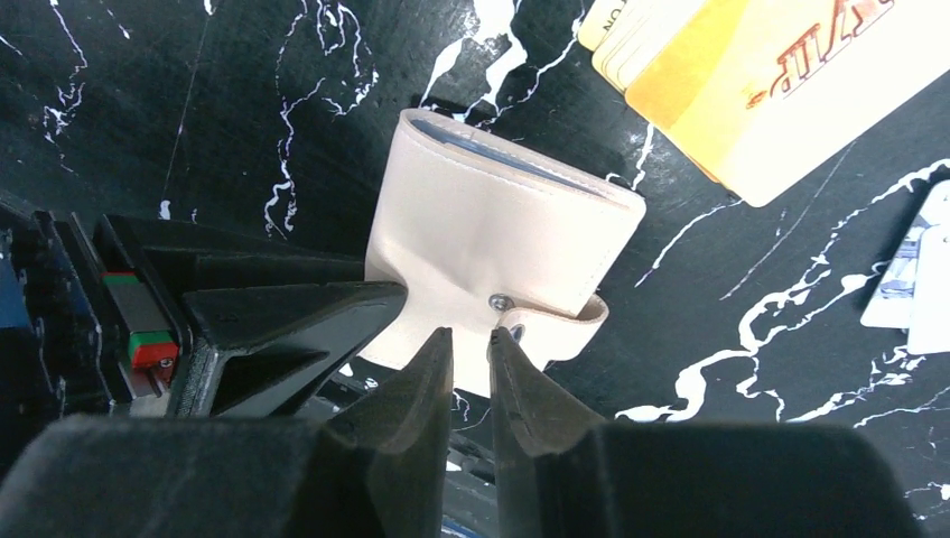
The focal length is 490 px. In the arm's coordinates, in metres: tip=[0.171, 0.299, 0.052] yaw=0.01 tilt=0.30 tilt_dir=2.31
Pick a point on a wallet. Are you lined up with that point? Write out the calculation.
Wallet: at (503, 229)
Going straight down, the gripper lands at: (483, 289)
Gap right in the picture ≈ 0.006 m
Gap up in the picture ≈ 0.026 m
Picture right, in the arm's axes = (cos(yaw), sin(yaw)) = (cos(0.01), sin(0.01)) = (1.000, 0.010)
Picture up, in the arm's axes = (-sin(yaw), cos(yaw)) = (-0.010, 1.000)
Move = gap right × picture right + gap up × picture up = 0.006 × (1.000, 0.010) + 0.026 × (-0.010, 1.000) = (0.006, 0.026) m
Target = tip + move = (0.171, 0.299) + (0.006, 0.026) = (0.177, 0.325) m
Length of the move = √(0.006² + 0.026²) = 0.027 m
Lined up (within 0.02 m)? 0.027 ≥ 0.02, so no
